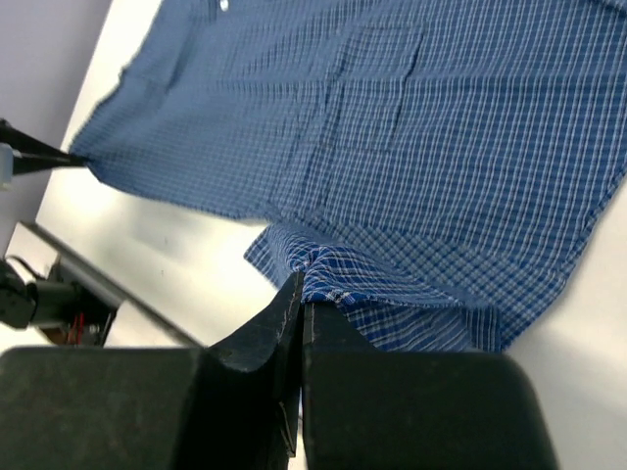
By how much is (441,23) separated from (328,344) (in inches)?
13.56

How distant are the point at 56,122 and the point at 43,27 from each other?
6.39 inches

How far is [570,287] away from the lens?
9.94 inches

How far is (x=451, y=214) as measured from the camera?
0.302m

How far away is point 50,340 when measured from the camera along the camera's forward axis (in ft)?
1.907

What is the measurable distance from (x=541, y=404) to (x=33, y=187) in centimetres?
87.5

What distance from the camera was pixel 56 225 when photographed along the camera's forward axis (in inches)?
25.98

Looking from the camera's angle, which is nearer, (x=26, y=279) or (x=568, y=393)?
(x=568, y=393)

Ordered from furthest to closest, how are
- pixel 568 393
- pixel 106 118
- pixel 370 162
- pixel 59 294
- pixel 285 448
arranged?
pixel 106 118 > pixel 59 294 > pixel 370 162 > pixel 568 393 > pixel 285 448

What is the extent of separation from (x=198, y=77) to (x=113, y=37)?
29.3cm

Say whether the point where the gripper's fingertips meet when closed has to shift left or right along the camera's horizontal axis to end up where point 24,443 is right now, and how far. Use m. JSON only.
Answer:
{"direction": "left", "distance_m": 0.017}

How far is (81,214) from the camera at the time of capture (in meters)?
0.616

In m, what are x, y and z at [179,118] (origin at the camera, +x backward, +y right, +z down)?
(-0.510, -0.190, -0.151)

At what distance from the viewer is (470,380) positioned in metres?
0.032

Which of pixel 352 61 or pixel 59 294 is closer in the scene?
pixel 352 61

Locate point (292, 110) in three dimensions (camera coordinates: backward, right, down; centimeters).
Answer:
(-41.4, -3.2, -13.1)

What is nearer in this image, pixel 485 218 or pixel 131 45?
pixel 485 218

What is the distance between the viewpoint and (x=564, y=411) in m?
0.242

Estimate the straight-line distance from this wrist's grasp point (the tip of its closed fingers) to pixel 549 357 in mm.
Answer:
197

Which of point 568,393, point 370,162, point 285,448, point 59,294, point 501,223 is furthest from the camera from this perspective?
point 59,294

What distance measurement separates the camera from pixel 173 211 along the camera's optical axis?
48.9 cm

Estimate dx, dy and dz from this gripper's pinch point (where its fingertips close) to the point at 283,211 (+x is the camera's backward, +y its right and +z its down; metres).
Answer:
(-0.241, -0.033, -0.041)

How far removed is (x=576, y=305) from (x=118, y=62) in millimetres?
729

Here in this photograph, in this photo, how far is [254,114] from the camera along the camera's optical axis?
1.451ft

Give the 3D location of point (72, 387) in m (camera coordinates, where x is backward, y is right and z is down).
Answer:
(-0.032, -0.021, 0.013)

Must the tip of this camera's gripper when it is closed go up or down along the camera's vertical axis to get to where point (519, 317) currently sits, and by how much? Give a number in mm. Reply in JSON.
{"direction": "down", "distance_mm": 40}

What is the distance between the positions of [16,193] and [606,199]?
897mm
